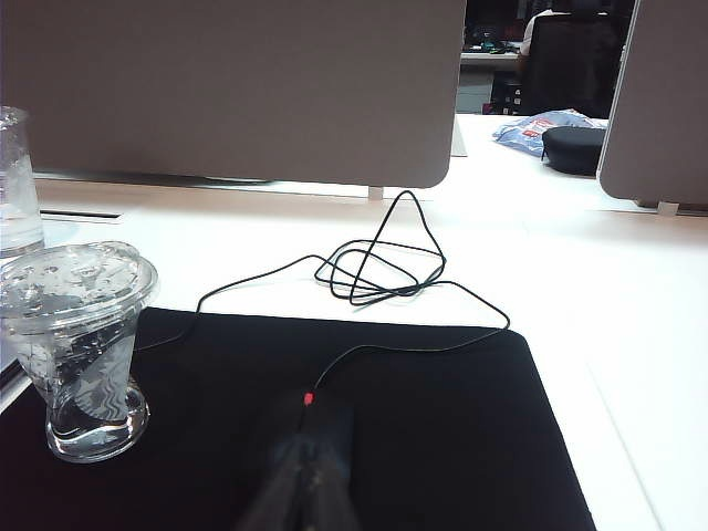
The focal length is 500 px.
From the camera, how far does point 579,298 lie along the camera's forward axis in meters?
0.484

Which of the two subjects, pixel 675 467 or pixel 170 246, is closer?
pixel 675 467

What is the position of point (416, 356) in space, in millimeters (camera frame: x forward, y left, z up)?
(390, -44, -72)

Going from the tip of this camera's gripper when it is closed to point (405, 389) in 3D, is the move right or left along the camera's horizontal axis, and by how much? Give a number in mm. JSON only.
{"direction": "right", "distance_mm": 41}

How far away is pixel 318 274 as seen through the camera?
51.9cm

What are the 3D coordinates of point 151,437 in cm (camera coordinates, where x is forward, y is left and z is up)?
(31.2, 12.9, -10.7)

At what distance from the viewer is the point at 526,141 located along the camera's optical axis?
101.7 cm

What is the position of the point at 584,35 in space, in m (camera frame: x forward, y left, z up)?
(2.626, -1.165, 1.184)

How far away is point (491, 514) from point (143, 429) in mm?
211

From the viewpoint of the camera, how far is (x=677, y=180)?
0.669m

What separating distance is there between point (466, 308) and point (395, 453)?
19.2 centimetres

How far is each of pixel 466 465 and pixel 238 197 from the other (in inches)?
21.19

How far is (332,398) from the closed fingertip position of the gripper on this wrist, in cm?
22.8

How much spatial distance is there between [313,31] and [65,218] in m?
0.394

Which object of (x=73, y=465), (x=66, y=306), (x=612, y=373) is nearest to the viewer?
(x=66, y=306)

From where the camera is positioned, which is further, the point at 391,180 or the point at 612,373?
the point at 391,180

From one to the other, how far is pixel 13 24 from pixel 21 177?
0.986 ft

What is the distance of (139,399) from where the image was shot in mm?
314

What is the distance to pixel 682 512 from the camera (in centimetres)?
27.4

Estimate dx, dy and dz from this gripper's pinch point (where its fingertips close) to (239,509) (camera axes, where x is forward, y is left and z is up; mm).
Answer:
(172, 55, -93)

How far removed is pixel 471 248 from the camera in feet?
1.922

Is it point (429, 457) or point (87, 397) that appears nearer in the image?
point (87, 397)

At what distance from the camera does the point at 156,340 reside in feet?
1.322

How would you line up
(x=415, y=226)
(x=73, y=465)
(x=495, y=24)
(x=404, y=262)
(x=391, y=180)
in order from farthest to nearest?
(x=495, y=24) > (x=391, y=180) > (x=415, y=226) > (x=404, y=262) > (x=73, y=465)

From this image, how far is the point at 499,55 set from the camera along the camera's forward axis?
3459 millimetres

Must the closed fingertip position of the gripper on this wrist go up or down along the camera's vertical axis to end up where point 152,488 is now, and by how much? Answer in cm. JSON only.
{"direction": "down", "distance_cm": 8.6}

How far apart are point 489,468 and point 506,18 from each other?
3887mm
